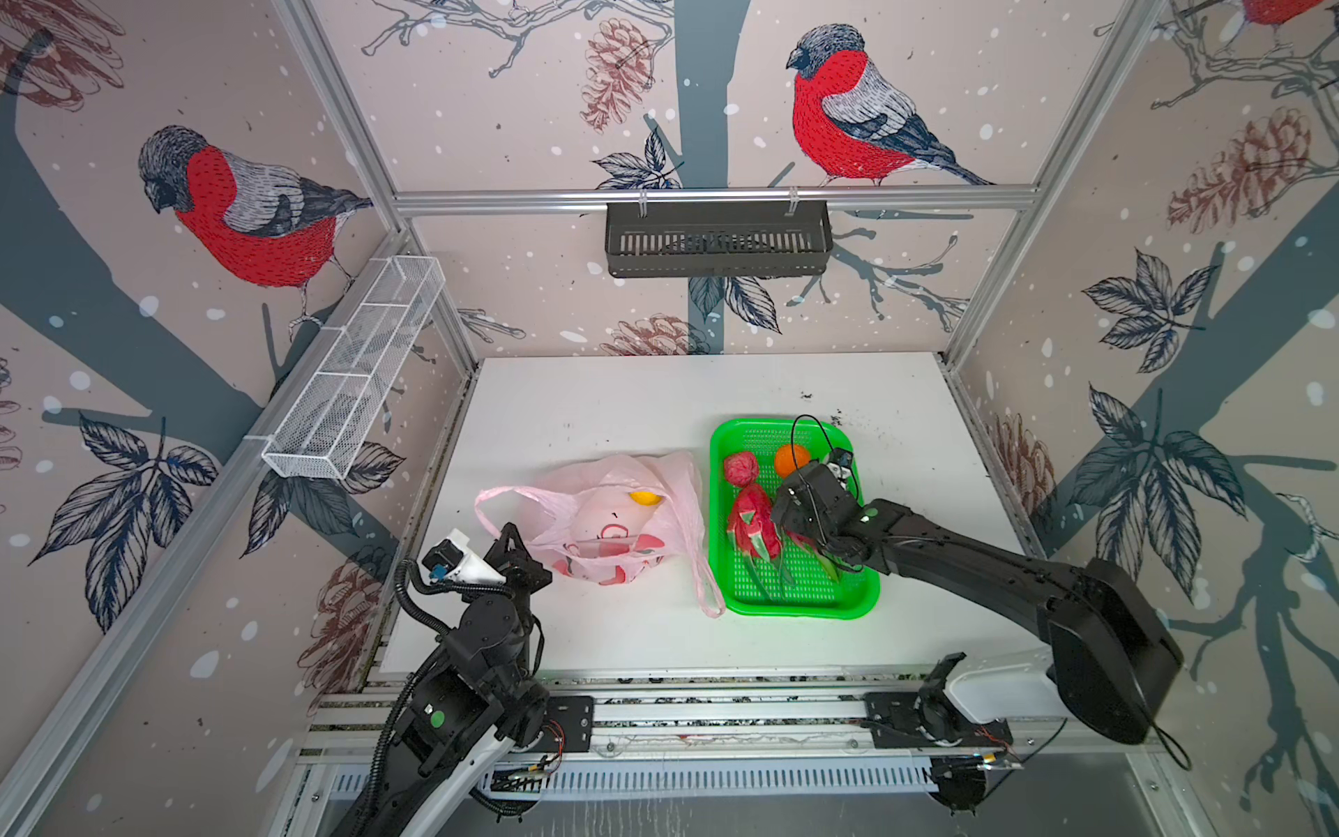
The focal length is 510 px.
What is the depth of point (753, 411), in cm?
114.7
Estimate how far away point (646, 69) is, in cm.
83.6
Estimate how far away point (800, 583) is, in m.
0.883
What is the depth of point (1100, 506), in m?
0.823
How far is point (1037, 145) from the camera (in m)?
0.905
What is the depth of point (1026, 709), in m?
0.540
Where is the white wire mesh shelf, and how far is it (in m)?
(349, 372), 0.795 m
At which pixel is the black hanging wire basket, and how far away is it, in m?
(671, 239), 1.103 m
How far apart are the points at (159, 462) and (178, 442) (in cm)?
2.9
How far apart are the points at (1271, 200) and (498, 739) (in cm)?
109.9
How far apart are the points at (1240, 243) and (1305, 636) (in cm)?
44.7
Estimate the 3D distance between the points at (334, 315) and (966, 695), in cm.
105.0
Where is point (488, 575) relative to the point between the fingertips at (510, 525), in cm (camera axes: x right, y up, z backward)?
0.9, -3.6, 10.4
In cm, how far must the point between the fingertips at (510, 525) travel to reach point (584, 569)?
12.9
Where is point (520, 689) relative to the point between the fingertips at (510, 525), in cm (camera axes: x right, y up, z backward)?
3.8, -19.5, 7.0
